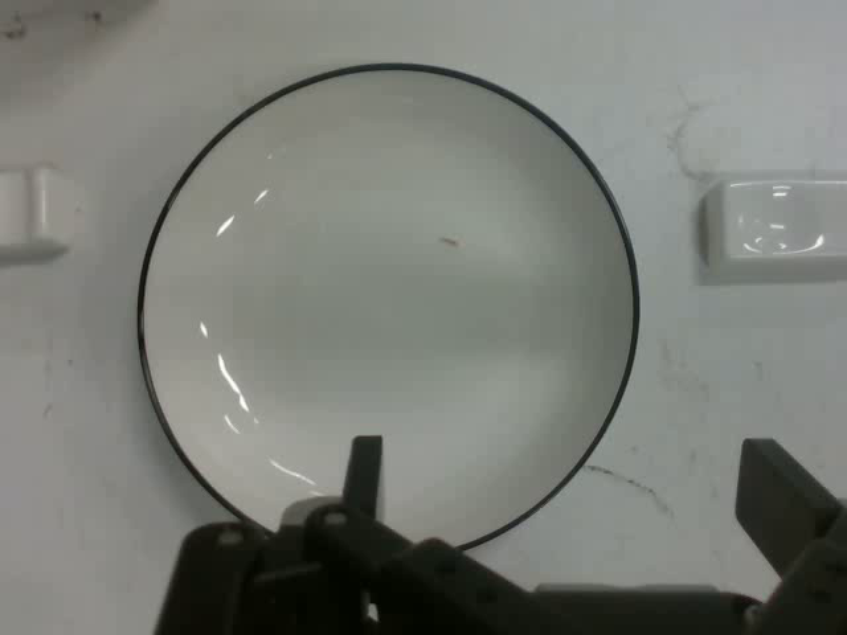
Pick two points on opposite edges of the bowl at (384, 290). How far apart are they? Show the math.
True span ≈ 18.7 cm
Edge pixels: (141, 272), (637, 329)
Apparent span = √((637 − 141)² + (329 − 272)²) = 499 px
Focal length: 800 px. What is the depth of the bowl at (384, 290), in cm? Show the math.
Distance = focal length × true span / apparent span = 800 × 18.7 / 499 = 30.0 cm
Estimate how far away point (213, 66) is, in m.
0.340
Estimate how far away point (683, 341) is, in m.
0.311
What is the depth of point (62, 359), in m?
0.328
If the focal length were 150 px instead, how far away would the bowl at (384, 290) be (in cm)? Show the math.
Distance = focal length × true span / apparent span = 150 × 18.7 / 499 = 5.6 cm
